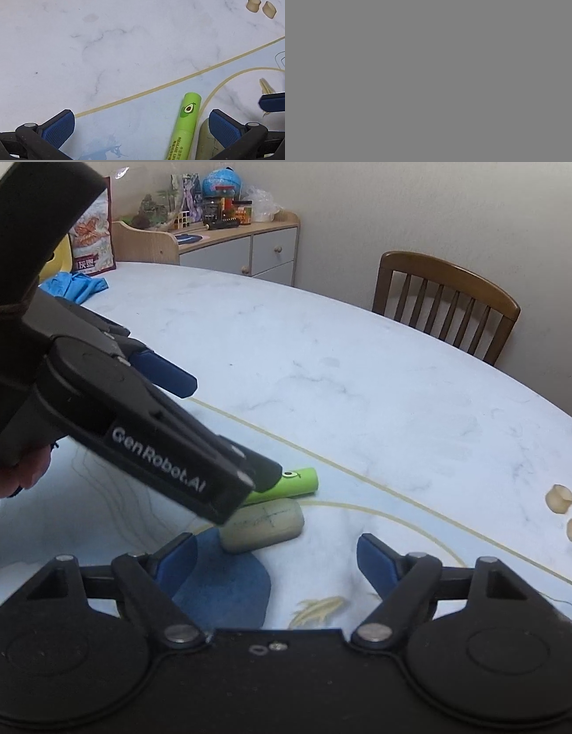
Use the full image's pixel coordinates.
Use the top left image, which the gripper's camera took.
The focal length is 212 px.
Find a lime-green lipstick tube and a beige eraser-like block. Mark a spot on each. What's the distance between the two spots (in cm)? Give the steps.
Lime-green lipstick tube: at (187, 135), depth ≈ 16.2 cm
Beige eraser-like block: at (203, 147), depth ≈ 15.7 cm
Offset in the image plane ≈ 1.6 cm
Depth offset = 16.2 − 15.7 = 0.5 cm
Straight-line distance = √(offset in the image plane² + depth offset²) = √(1.6² + 0.5²) = 1.7 cm
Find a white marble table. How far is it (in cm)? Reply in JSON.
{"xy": [88, 20], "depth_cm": 27.1}
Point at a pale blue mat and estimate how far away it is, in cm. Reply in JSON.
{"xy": [116, 127], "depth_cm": 17.9}
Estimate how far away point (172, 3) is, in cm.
31.4
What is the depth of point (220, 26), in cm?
28.9
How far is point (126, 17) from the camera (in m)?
0.28
